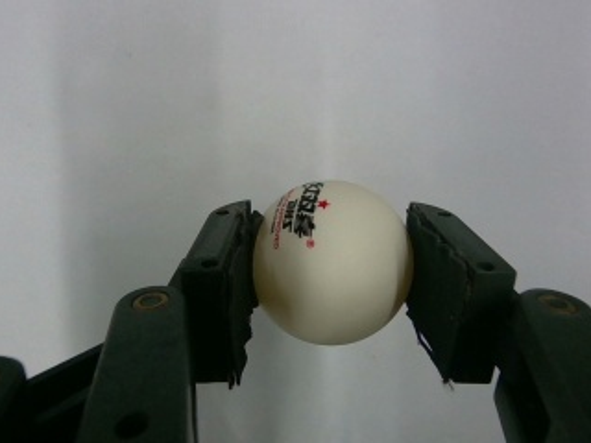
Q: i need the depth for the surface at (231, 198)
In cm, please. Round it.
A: 18 centimeters
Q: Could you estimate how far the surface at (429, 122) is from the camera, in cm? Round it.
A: 18 centimeters
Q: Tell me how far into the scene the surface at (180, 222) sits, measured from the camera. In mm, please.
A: 179 millimeters
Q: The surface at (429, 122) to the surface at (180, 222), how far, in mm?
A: 119 millimeters
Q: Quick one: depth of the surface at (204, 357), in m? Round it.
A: 0.07 meters
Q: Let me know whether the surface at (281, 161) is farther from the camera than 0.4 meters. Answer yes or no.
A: no
